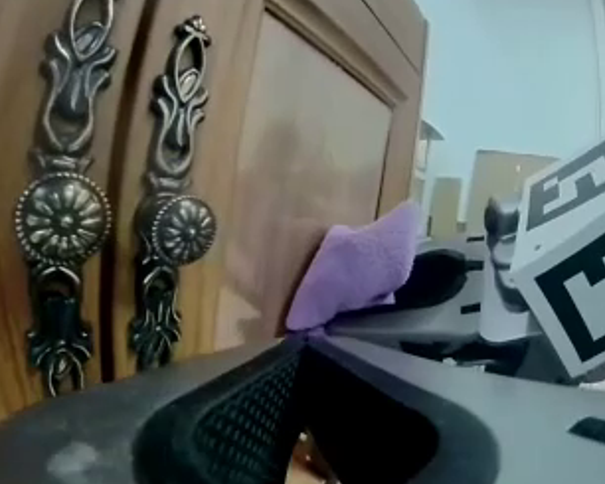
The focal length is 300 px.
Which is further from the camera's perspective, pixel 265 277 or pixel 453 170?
pixel 453 170

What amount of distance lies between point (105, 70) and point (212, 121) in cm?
4.4

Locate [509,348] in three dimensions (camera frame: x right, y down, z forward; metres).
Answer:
(0.098, 0.054, 0.127)

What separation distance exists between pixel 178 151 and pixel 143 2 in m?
0.051

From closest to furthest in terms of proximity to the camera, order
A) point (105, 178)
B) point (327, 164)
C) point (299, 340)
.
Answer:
1. point (105, 178)
2. point (299, 340)
3. point (327, 164)

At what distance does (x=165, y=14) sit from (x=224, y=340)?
147 mm

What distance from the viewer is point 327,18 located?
5.58 inches

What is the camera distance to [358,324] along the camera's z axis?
0.175 metres

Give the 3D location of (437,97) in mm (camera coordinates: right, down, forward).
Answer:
(1071, -1098, 2042)

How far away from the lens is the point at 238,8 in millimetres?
97

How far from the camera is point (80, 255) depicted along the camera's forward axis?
0.064 meters

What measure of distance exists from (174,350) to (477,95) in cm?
248.5

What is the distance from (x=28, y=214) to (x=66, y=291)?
0.033m

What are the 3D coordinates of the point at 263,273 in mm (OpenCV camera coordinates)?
(-21, 18, 164)

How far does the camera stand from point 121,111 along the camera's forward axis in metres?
0.078

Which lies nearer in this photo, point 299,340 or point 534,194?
point 299,340

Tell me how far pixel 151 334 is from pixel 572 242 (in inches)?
6.11

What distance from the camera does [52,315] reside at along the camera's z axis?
7.4 centimetres

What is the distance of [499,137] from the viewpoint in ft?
6.017

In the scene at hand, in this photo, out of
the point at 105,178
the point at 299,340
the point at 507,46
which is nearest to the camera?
the point at 105,178

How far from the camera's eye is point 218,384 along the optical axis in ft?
0.255

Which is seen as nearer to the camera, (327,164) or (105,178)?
(105,178)

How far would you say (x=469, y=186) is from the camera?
6.582 feet
